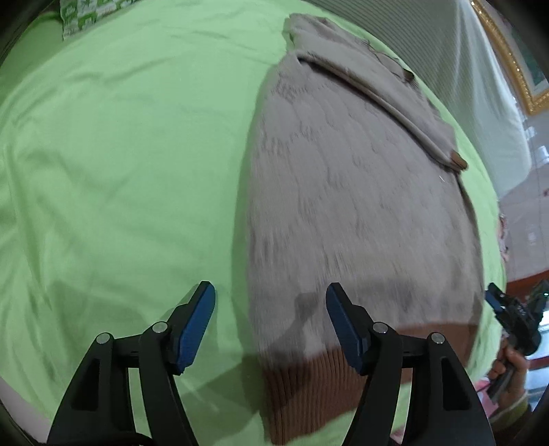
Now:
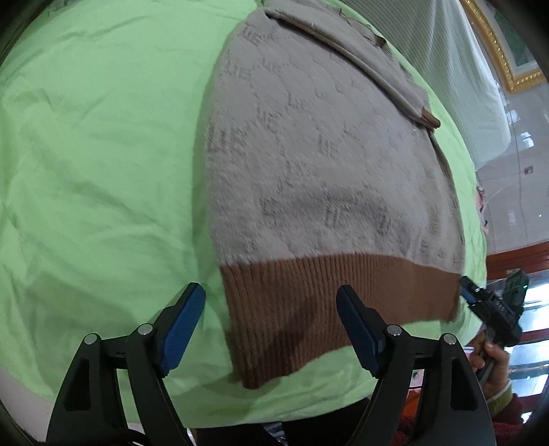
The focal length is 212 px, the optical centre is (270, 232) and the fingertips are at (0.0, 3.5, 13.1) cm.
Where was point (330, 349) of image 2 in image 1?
[347, 409]
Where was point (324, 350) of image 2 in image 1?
[341, 413]
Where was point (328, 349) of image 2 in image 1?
[345, 409]
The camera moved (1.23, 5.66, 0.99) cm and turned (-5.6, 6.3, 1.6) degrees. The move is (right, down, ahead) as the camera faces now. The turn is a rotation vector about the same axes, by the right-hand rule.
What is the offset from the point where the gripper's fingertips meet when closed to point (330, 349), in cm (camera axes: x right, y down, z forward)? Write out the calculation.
Match in image 1: (347, 409)
Lens distortion: too large to triangulate
Depth by eye ≈ 14.9 cm
Right of the camera ≈ 4.9 cm
Down from the camera ≈ 9.5 cm
Offset = (right, down, depth) − fingertips = (4.9, 9.5, 14.9) − (0.0, 3.5, 13.1) = (4.9, 6.0, 1.8) cm
Between the fingers? no
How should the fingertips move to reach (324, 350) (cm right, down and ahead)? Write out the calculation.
Match in image 1: (341, 413)
Lens distortion: too large to triangulate
Depth by eye ≈ 14.6 cm
Right of the camera ≈ 4.3 cm
Down from the camera ≈ 9.4 cm
Offset = (right, down, depth) − fingertips = (4.3, 9.4, 14.6) − (0.0, 3.5, 13.1) = (4.3, 5.9, 1.5) cm
Between the fingers? no
